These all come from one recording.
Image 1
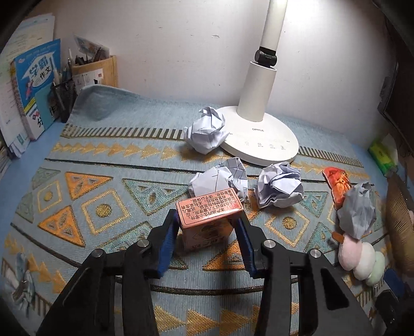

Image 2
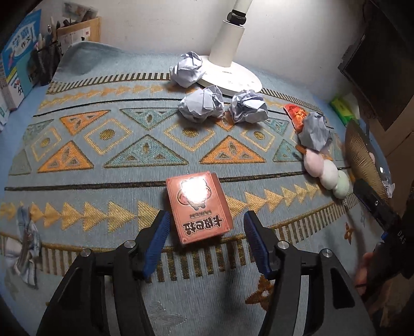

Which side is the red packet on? right
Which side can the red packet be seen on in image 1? right
